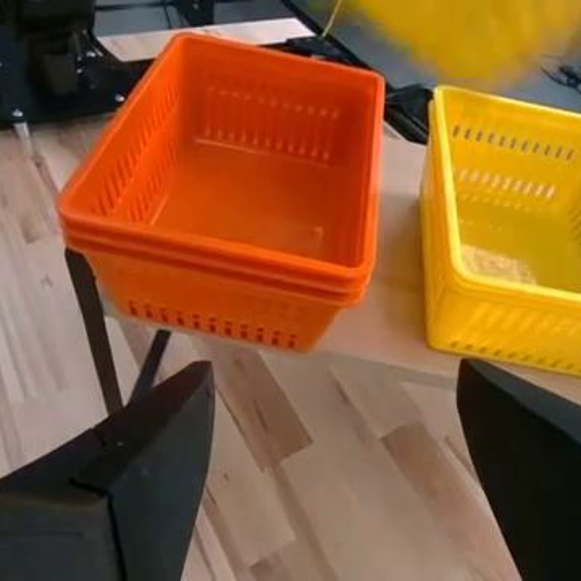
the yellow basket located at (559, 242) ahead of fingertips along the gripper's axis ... 20.7 centimeters
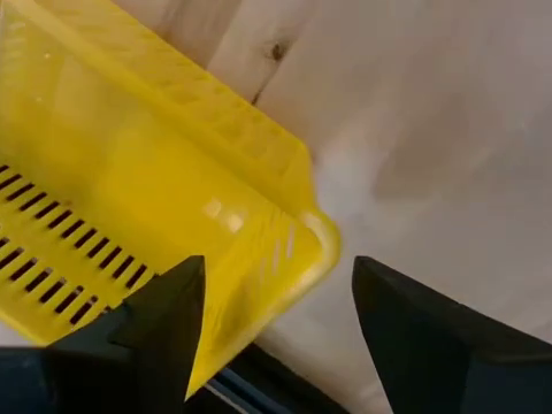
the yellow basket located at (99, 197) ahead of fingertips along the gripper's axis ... 6.7 centimeters
